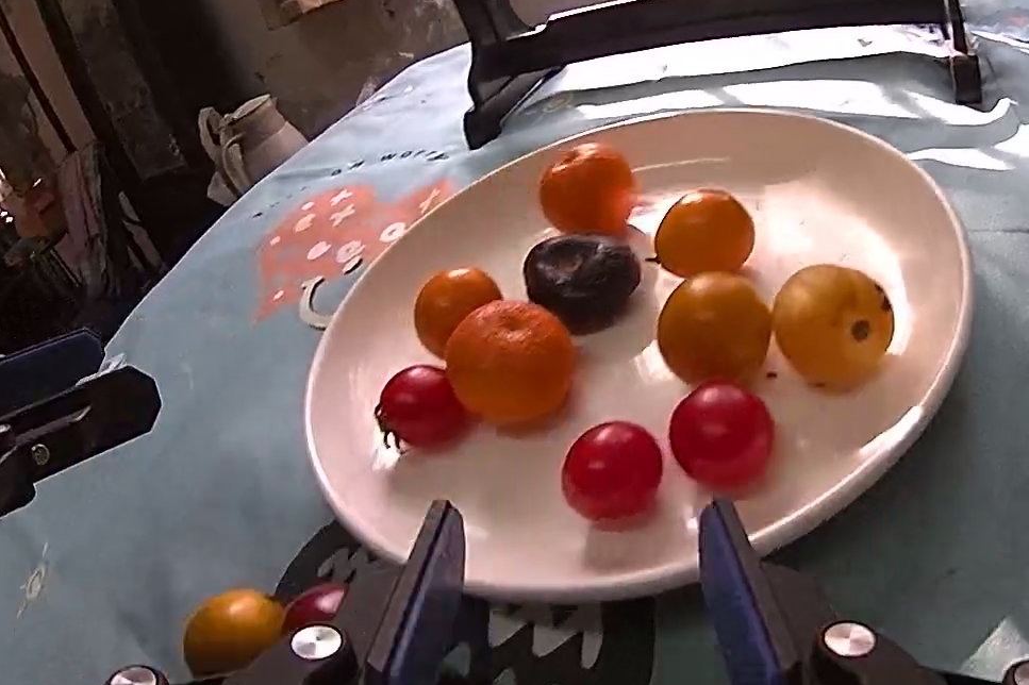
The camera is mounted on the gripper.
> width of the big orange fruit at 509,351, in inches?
1.7 in
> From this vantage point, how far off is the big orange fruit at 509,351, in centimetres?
21.4 cm
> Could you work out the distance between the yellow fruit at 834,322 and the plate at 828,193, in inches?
4.4 in
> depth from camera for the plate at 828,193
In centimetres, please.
26.8 cm
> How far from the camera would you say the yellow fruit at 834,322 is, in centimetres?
18.1 cm
